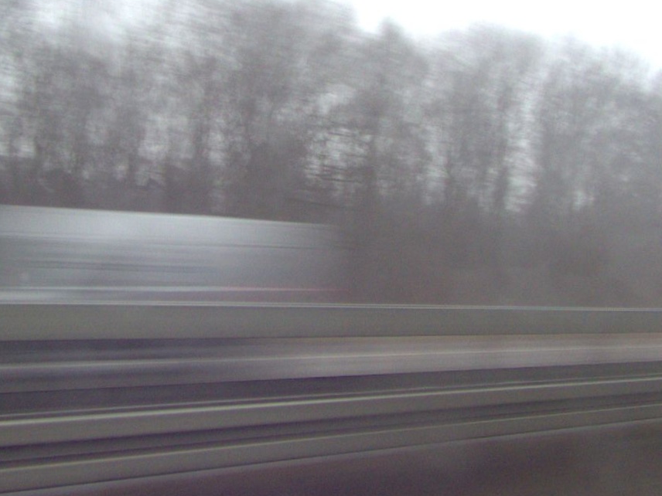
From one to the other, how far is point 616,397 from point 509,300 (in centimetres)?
114

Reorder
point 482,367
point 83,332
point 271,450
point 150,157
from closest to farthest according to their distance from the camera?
point 83,332 < point 271,450 < point 482,367 < point 150,157

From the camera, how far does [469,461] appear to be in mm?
5212

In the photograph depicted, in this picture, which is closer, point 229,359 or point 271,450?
point 271,450

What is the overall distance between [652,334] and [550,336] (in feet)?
3.70

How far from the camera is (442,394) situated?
16.3 feet

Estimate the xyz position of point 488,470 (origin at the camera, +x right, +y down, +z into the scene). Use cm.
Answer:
(105, 146, 535)

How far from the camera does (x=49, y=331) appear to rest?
11.5 feet

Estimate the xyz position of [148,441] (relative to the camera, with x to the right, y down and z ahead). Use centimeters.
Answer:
(-90, 92, 365)

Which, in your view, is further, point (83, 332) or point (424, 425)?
point (424, 425)

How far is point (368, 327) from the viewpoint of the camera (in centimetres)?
476

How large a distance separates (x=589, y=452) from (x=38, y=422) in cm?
468

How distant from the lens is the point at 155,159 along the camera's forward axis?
35881mm

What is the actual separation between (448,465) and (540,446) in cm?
109

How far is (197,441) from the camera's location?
12.5ft

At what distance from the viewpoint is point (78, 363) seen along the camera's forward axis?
141 inches

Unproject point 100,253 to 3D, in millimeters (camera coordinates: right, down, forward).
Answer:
(-3377, 62, 10816)

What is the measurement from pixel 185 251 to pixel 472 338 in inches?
275

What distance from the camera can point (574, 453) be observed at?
6.41 meters

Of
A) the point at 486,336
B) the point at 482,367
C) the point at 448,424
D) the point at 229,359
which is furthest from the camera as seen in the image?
the point at 482,367

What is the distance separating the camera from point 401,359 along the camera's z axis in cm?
518

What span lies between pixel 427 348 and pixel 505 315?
2.28 ft

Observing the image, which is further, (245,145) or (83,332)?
(245,145)
